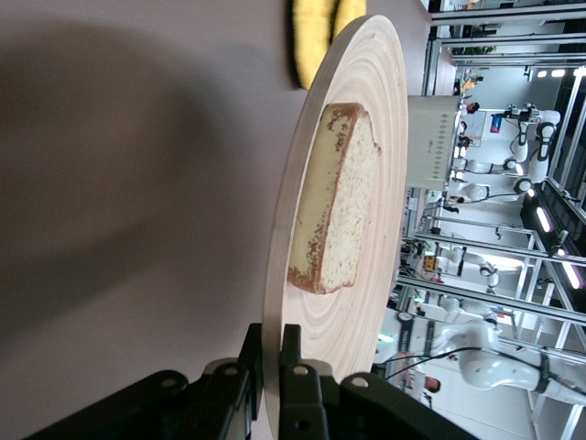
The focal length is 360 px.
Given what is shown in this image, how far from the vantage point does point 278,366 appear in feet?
0.450

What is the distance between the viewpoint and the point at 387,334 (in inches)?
43.50

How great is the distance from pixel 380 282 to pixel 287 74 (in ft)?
0.834

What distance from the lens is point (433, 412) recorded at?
3.84 inches

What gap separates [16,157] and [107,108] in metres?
0.058

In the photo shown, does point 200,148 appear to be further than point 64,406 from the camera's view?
Yes

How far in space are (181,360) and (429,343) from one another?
3.132ft

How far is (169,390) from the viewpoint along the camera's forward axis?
0.351ft

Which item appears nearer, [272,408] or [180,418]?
[180,418]

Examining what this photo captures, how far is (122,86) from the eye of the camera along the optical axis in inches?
8.52

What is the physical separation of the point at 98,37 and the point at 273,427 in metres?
0.220

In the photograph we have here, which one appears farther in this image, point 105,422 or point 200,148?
point 200,148

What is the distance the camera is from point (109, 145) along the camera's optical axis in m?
0.214

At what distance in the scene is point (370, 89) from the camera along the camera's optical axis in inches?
10.02

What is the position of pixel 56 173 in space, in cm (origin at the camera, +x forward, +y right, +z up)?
(18.8, -12.8, 2.7)

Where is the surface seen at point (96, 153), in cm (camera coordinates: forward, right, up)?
(20.8, -11.7, 4.1)

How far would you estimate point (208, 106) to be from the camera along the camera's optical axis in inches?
11.49

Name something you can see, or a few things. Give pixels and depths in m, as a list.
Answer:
- plate (386,110): 0.283 m
- bread (340,211): 0.192 m
